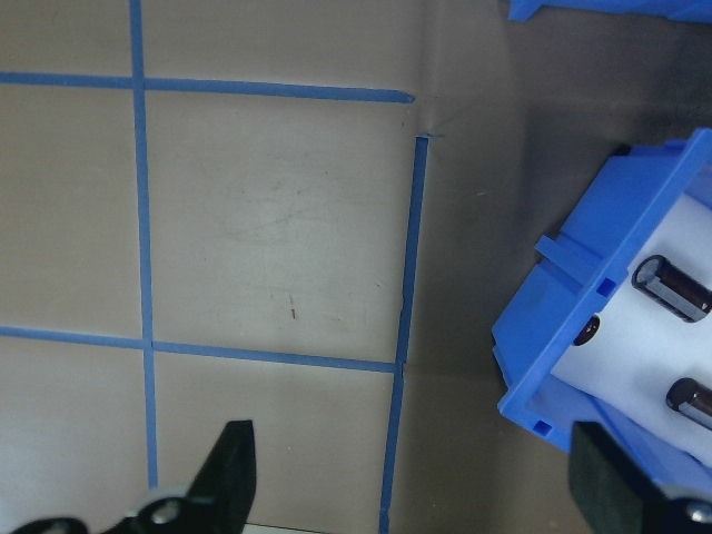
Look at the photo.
### Which of the two, the spot at pixel [110, 388] or the spot at pixel [587, 236], is further from the camera? Reply in plain English.
The spot at pixel [110, 388] is the farther one.

### How much greater is the camera distance to the spot at pixel [569, 185] than to the spot at pixel [674, 195] (millimeters)? Reply in plain English.
135 millimetres behind.

### Camera distance of the spot at pixel [298, 350] (millimeters)? Reply in plain English.
Estimated at 482 millimetres.

### Can you measure the spot at pixel [587, 236] to the spot at pixel [569, 185] (millimeters)? Reply in plain English.
Approximately 73 millimetres.

### What's the depth to the spot at pixel [158, 91] (millimeters)? Reply in plain English.
Looks like 434 millimetres.

### Along the viewing direction, how far away is the spot at pixel [184, 434] (millimeters)? Reply in plain English.
Roughly 515 millimetres.

